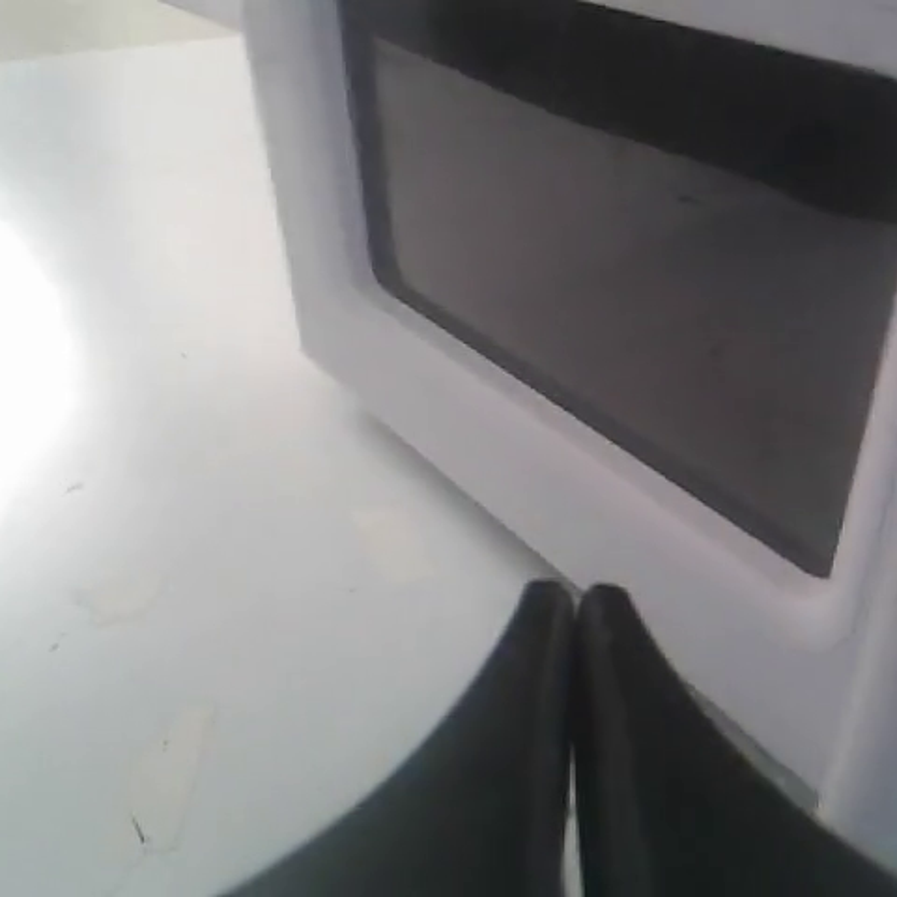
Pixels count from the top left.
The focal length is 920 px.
Input: distance gripper fingertips→the microwave at [772, 303]? Report lengths in centimeters.
Output: 11.7 centimetres
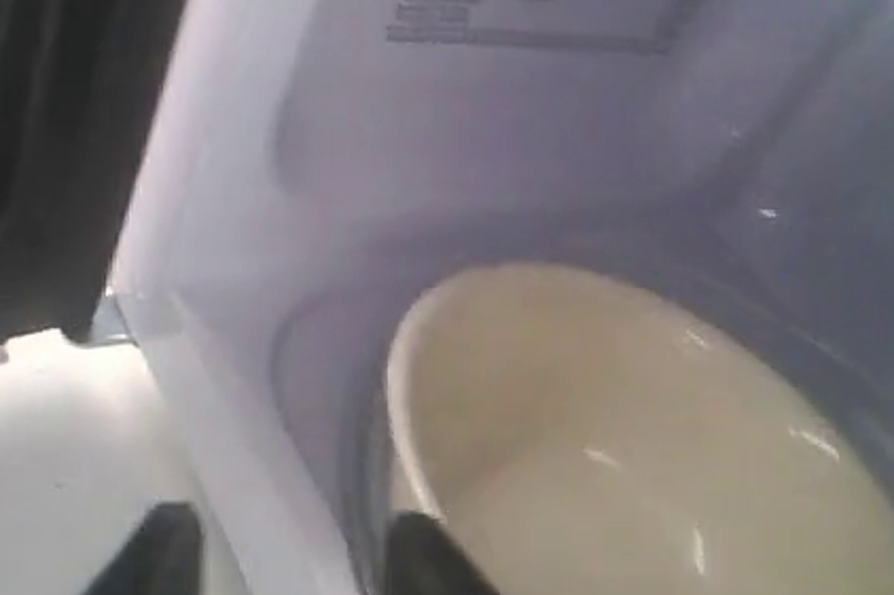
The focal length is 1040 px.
Input: distance gripper fingertips→the microwave at [234, 49]? Report lengths in centimeters.
Output: 17.3 centimetres
